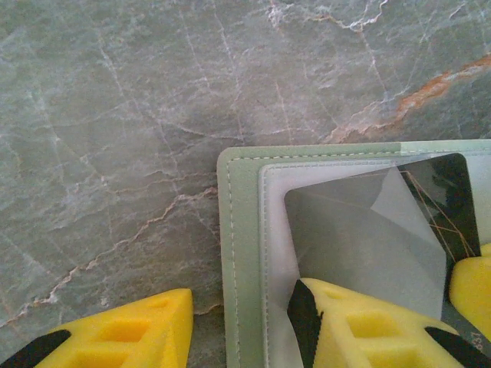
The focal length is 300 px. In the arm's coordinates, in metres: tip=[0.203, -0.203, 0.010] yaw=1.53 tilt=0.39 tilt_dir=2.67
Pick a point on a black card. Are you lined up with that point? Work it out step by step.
Black card: at (453, 198)
Going straight down, the gripper lands at: (245, 296)
Gap right in the image: about 0.062 m
Gap up in the image: about 0.030 m
Image right, in the arm's axes = (cos(yaw), sin(yaw)) = (cos(1.53), sin(1.53)) = (0.041, 0.999)
Image up, in the arm's axes = (-sin(yaw), cos(yaw)) = (-0.999, 0.041)
Move = gap right * image right + gap up * image up = 0.062 * (0.041, 0.999) + 0.030 * (-0.999, 0.041) = (-0.027, 0.063) m
New position = tip + move = (0.203, -0.203) + (-0.027, 0.063) = (0.176, -0.140) m
Distance to move = sqrt((-0.027)^2 + 0.063^2) = 0.069 m
Lined up (within 0.02 m)? 0.069 >= 0.02, so no
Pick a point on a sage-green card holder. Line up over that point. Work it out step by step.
Sage-green card holder: at (242, 231)
Going straight down, the gripper lands at: (245, 296)
Gap right in the image: about -0.001 m
Gap up in the image: about 0.021 m
Image right, in the arm's axes = (cos(yaw), sin(yaw)) = (cos(1.53), sin(1.53)) = (0.041, 0.999)
Image up, in the arm's axes = (-sin(yaw), cos(yaw)) = (-0.999, 0.041)
Move = gap right * image right + gap up * image up = -0.001 * (0.041, 0.999) + 0.021 * (-0.999, 0.041) = (-0.021, 0.000) m
New position = tip + move = (0.203, -0.203) + (-0.021, 0.000) = (0.182, -0.203) m
Distance to move = sqrt((-0.021)^2 + 0.000^2) = 0.021 m
Already lined up (within 0.02 m)? 0.021 >= 0.02, so no
